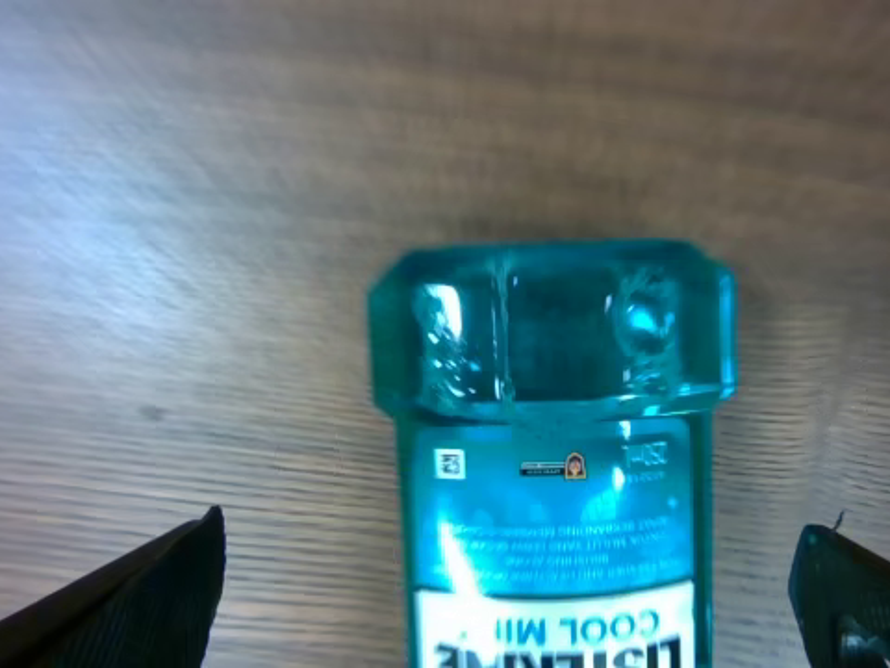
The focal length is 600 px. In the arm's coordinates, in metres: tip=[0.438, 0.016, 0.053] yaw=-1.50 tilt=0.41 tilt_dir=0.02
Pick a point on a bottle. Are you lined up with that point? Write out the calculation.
Bottle: pixel (555, 344)
Where the gripper would land: (503, 504)
Offset right in the image ≈ 0.010 m
Offset up in the image ≈ 0.032 m
Image right, in the arm's axes = (cos(yaw), sin(yaw)) = (cos(-1.50), sin(-1.50)) = (0.071, -0.997)
Image up, in the arm's axes = (-sin(yaw), cos(yaw)) = (0.997, 0.071)
Move = offset right * image right + offset up * image up = 0.010 * (0.071, -0.997) + 0.032 * (0.997, 0.071) = (0.033, -0.008) m
Goal = tip + move = (0.438, 0.016) + (0.033, -0.008) = (0.471, 0.008) m
Distance to move = sqrt(0.033^2 + (-0.008)^2) = 0.034 m
Lined up (within 0.02 m)? 0.034 >= 0.02, so no
